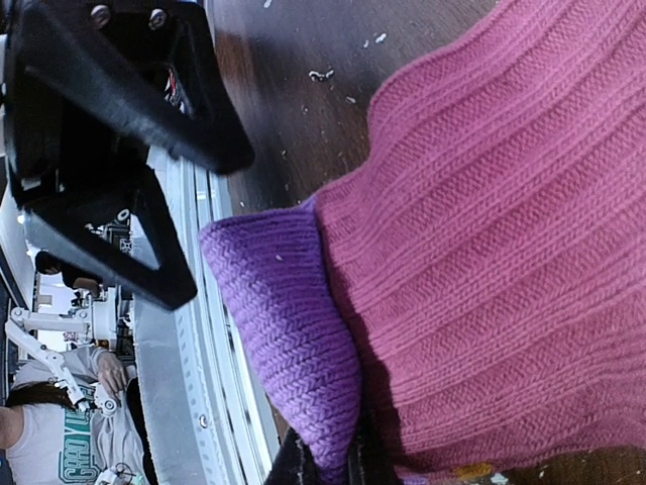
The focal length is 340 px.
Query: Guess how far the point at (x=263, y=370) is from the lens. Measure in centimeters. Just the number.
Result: 7.9
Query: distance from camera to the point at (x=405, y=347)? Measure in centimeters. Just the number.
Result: 7.0
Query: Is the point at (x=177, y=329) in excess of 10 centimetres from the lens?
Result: yes
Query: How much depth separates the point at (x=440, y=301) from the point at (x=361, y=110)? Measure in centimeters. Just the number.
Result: 4.1
